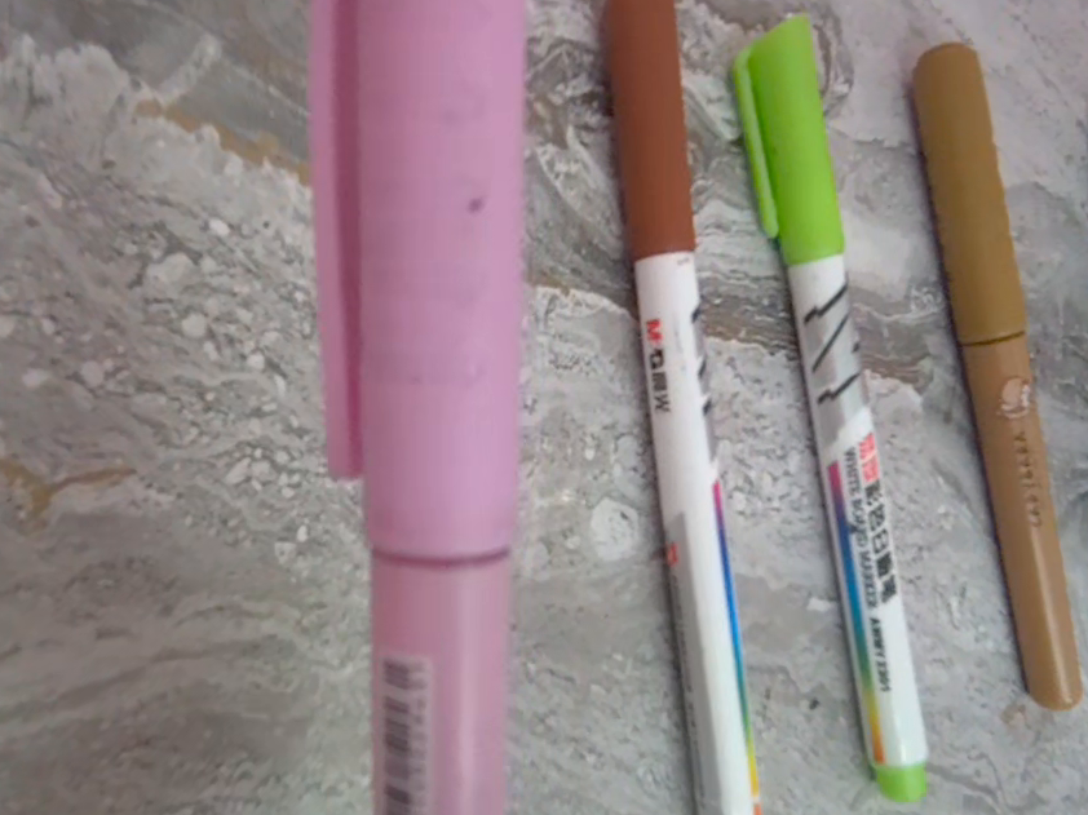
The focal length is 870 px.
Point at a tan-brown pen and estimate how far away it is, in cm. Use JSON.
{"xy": [955, 119], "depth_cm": 18.1}
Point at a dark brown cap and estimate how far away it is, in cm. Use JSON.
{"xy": [645, 60], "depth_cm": 14.6}
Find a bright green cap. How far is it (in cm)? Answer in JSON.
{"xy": [774, 65], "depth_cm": 16.0}
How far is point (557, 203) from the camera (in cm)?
14.8
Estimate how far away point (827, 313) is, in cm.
16.3
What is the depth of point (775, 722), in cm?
16.6
